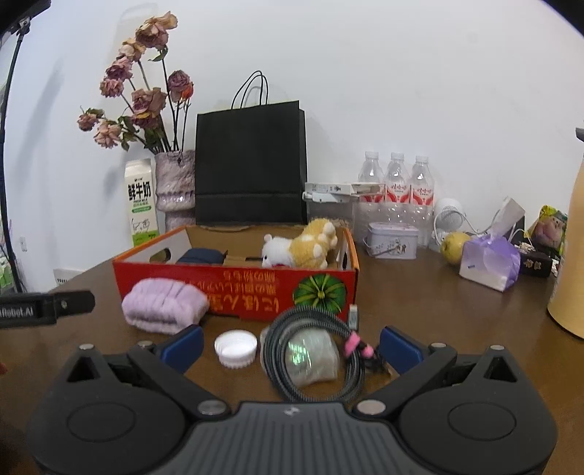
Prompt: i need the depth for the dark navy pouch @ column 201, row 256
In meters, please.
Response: Around 0.418 meters.

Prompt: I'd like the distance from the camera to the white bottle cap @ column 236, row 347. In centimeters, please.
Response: The camera is 24.3 centimeters from the white bottle cap @ column 236, row 347.

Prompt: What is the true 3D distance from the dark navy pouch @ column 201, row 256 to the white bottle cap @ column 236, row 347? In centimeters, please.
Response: They're about 21.9 centimeters apart.

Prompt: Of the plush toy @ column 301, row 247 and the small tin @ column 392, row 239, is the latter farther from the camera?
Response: Yes.

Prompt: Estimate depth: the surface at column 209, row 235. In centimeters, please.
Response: Approximately 52.9 centimeters.

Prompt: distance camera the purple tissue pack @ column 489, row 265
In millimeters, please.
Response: Maybe 380 millimeters.

